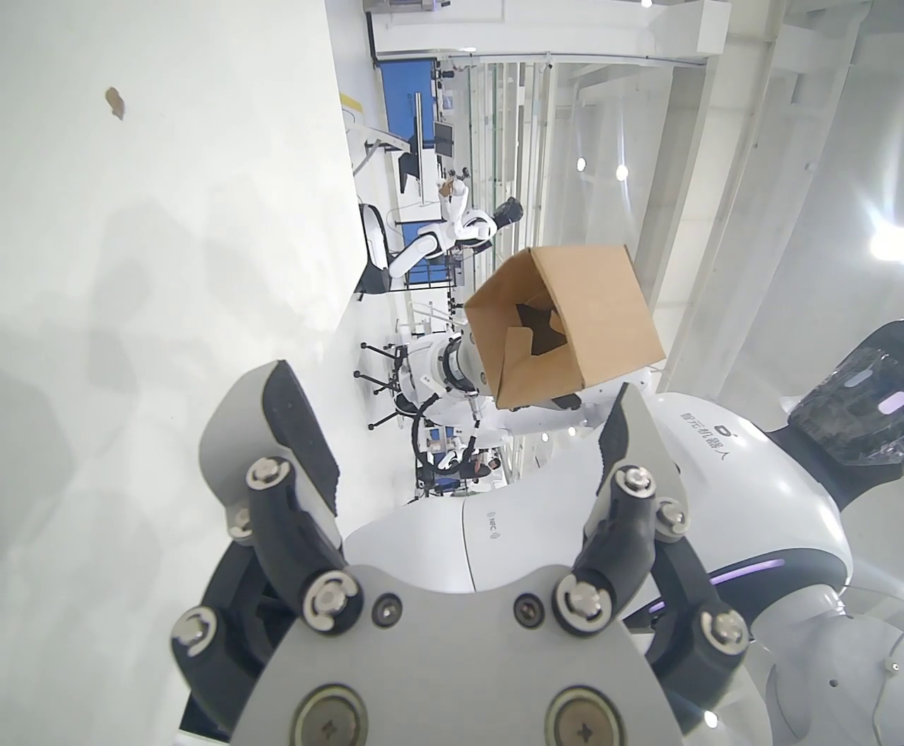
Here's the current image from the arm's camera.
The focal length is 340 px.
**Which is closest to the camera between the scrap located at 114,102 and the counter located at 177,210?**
The scrap

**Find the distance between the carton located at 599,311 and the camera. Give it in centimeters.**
18.7 centimeters

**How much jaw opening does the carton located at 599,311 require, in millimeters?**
78 millimeters

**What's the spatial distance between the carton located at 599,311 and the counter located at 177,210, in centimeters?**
24.3 centimeters

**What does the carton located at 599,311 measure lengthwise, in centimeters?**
11.1 centimeters

